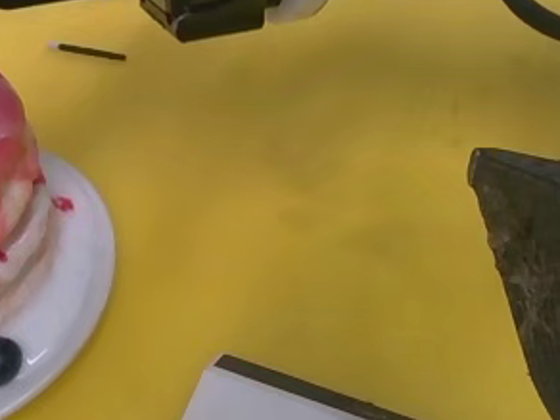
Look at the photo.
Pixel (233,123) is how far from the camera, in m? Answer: About 0.287 m.
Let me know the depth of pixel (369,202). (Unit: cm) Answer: Roughly 25.8 cm.
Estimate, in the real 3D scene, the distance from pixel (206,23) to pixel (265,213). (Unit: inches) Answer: That's roughly 2.8 in.
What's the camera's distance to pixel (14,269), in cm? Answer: It's 21.5 cm away.
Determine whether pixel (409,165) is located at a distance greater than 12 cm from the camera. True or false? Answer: True.
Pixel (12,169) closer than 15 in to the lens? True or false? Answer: True.
